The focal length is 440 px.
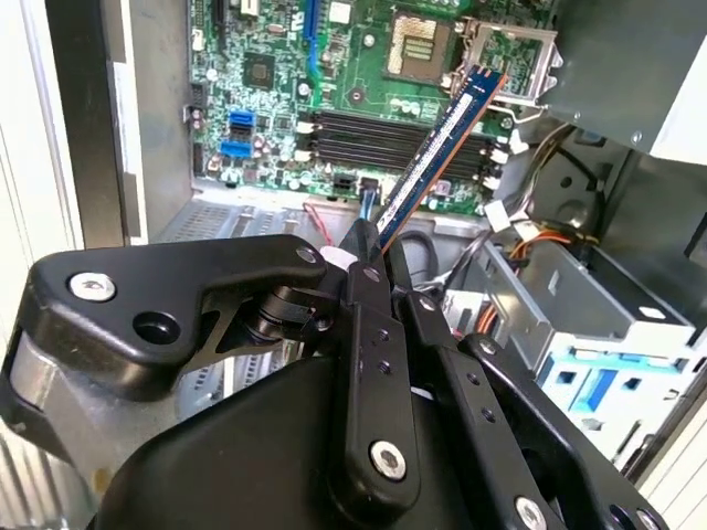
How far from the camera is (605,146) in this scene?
0.358 metres

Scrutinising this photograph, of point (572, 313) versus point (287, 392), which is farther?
point (572, 313)

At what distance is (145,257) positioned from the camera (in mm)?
78

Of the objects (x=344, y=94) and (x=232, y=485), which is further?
(x=344, y=94)

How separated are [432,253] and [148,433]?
0.350 m

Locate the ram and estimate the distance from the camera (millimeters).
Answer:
(439, 147), 137 millimeters

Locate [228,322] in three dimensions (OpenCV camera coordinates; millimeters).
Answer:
(-27, 13, 94)

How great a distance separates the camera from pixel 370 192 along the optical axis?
338 mm

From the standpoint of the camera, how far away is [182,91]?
0.303 m

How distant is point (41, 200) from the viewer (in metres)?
0.365

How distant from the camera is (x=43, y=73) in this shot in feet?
1.045

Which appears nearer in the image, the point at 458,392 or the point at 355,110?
the point at 458,392

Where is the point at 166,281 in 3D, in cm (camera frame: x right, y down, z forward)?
(-3.3, 0.3, 7.6)

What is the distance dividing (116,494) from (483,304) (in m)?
0.343

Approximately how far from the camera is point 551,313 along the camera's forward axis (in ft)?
1.120

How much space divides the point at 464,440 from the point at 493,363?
0.118 feet

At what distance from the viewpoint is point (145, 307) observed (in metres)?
0.069
